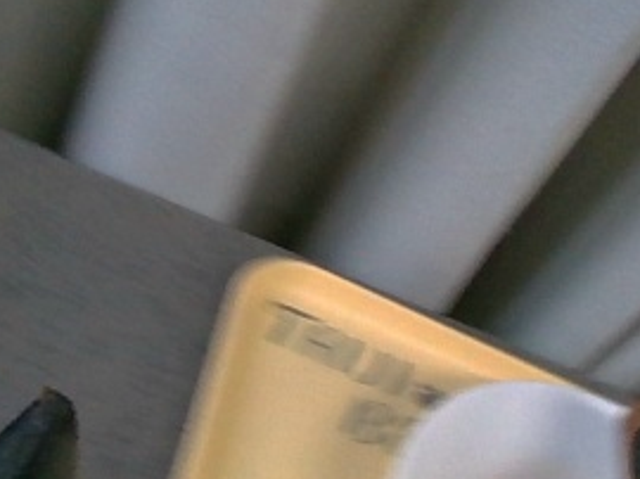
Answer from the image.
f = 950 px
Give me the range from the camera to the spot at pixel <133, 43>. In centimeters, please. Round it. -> Depth: 36 centimeters.
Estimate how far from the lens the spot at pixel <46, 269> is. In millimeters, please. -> 355 millimeters, roughly.
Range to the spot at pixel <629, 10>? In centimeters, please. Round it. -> Its depth is about 33 centimeters.
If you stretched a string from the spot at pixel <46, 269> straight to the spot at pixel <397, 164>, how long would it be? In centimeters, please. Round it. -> Close to 15 centimeters.
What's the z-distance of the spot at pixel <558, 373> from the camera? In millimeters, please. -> It's roughly 453 millimeters from the lens.
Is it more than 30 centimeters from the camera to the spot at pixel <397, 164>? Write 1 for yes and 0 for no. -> 1
